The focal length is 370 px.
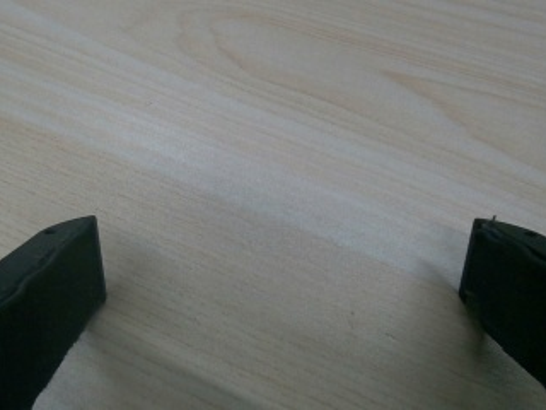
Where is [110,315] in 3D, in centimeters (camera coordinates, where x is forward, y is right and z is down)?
(9.3, -4.2, 2.9)

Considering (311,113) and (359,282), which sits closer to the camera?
(359,282)

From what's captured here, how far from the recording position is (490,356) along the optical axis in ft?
0.31

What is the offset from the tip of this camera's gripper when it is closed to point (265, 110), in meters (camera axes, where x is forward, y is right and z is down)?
(0.014, -0.004, -0.039)

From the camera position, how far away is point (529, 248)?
72 millimetres

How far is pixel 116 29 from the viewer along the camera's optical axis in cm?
14.1

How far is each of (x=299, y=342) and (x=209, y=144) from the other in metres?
0.07

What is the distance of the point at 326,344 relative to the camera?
0.308 ft

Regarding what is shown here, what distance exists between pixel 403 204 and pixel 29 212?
0.11 meters

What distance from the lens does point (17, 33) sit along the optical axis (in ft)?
0.45

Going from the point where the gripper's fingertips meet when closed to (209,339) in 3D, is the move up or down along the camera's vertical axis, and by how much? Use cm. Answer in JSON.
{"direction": "down", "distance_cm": 2.7}

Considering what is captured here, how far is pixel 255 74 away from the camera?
134mm

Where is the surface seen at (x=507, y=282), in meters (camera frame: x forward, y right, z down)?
(0.076, 0.046, 0.015)

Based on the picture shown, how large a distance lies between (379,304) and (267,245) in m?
0.03

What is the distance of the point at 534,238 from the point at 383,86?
77mm

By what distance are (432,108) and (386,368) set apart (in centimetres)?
8.7

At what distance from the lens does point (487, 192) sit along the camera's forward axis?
0.12 m

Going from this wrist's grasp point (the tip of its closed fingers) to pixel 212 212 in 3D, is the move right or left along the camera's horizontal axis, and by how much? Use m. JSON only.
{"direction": "left", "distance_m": 0.019}

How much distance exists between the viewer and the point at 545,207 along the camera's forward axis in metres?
0.12

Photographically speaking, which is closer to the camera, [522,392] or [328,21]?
[522,392]

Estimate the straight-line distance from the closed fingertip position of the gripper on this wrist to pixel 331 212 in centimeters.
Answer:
1.7

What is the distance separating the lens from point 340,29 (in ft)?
0.48

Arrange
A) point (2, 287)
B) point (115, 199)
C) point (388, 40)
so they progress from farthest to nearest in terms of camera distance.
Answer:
point (388, 40)
point (115, 199)
point (2, 287)

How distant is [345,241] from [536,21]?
0.421ft

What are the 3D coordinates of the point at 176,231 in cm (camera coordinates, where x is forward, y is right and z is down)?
(10.5, -2.8, 0.8)

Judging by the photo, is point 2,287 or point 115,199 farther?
point 115,199

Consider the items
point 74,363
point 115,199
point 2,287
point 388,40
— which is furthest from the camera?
point 388,40
